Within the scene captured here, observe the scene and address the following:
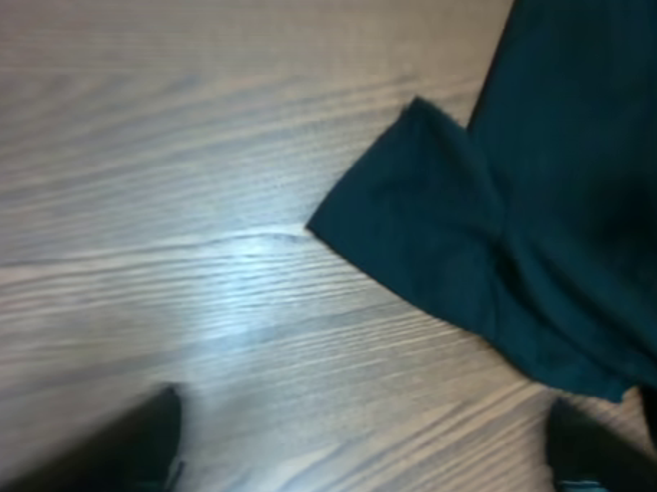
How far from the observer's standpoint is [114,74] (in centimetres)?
33.7

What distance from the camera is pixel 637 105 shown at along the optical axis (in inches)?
19.54

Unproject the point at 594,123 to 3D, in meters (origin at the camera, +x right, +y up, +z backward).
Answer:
(0.282, 0.131, -0.471)

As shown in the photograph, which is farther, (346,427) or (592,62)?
(592,62)

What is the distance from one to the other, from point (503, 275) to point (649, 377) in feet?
0.620

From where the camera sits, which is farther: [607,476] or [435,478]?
[435,478]

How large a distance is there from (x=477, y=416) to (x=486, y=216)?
168 millimetres

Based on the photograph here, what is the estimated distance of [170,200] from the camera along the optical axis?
333 millimetres

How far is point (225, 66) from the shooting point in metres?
0.361

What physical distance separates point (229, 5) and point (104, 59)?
4.09 inches

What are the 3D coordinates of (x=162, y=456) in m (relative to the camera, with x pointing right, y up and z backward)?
(-0.028, -0.036, -0.082)

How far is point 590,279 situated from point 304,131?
0.968 ft

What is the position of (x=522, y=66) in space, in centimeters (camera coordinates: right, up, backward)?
(19.5, 18.0, -45.2)

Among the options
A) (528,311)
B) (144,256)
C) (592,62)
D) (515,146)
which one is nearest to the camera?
(144,256)

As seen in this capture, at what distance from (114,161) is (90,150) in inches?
0.64

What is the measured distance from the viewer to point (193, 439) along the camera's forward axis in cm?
31.2

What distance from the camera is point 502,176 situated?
1.382ft

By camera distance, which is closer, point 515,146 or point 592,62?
point 515,146

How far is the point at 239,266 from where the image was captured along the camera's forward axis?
339 millimetres

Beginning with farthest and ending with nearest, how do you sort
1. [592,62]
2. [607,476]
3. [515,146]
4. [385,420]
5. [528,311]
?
[592,62] > [515,146] > [528,311] > [385,420] > [607,476]

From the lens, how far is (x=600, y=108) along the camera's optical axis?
1.565ft

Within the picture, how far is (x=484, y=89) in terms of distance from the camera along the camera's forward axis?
17.16 inches

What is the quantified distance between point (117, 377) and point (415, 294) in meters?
0.218
